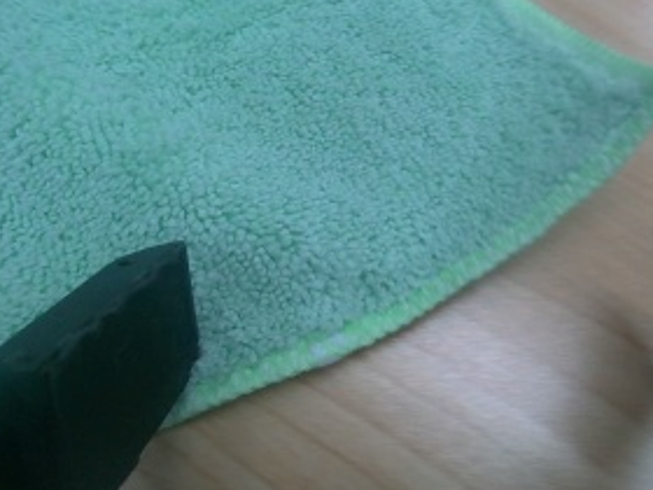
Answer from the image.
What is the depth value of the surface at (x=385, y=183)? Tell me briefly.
The depth is 98 mm.
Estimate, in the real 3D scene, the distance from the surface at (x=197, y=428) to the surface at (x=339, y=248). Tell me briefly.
Roughly 42 mm.
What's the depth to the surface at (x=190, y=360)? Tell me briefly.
About 90 mm.
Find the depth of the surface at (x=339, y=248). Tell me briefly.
93 mm or so.
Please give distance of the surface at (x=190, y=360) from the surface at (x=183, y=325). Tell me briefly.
Around 8 mm, point to point.
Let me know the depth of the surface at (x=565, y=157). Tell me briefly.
I'd estimate 97 mm.
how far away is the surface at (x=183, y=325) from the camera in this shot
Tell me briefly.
Maybe 85 mm.
